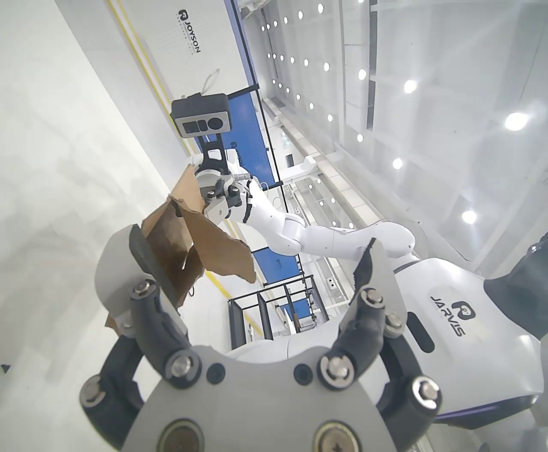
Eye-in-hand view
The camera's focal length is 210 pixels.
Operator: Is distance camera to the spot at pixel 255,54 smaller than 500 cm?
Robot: Nope.
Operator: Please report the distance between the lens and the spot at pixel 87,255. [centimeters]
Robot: The spot at pixel 87,255 sits about 27.0 cm away.
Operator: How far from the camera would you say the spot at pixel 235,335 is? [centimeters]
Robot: It's about 227.5 cm away.
